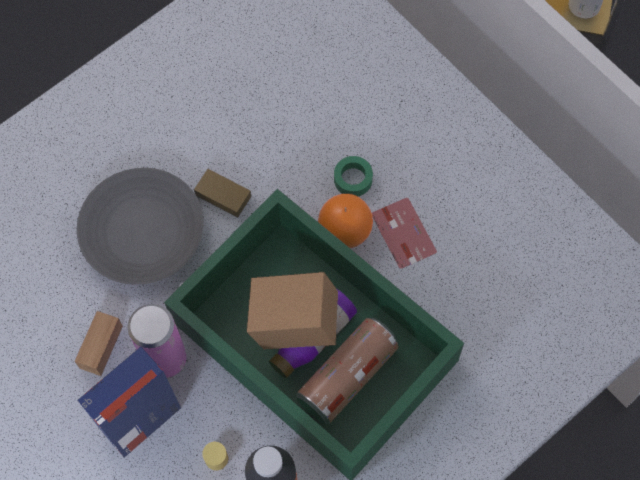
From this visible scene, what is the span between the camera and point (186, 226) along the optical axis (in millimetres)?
1569

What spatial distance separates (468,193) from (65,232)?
0.53 m

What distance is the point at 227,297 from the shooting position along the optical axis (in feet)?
5.05

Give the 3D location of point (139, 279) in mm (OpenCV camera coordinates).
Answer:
(-226, 49, 1531)

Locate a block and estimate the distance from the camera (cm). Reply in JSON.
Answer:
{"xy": [98, 343], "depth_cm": 148.7}

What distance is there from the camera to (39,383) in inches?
59.20

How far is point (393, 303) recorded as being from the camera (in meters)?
1.48

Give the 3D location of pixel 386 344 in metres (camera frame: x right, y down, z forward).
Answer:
(0.080, 0.125, 1.464)

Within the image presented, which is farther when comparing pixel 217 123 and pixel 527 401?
pixel 217 123

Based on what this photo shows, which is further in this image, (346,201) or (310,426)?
(346,201)

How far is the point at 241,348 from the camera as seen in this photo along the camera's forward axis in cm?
151.4

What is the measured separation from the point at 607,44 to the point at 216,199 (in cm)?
123.3

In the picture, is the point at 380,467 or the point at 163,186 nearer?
the point at 380,467

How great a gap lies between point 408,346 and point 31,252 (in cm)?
49.7

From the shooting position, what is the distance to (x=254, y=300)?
1.44m

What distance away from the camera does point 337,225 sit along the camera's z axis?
4.964 feet

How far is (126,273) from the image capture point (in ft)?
5.06

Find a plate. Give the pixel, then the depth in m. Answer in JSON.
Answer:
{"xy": [139, 226], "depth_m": 1.576}

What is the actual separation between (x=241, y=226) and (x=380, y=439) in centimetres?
31.0
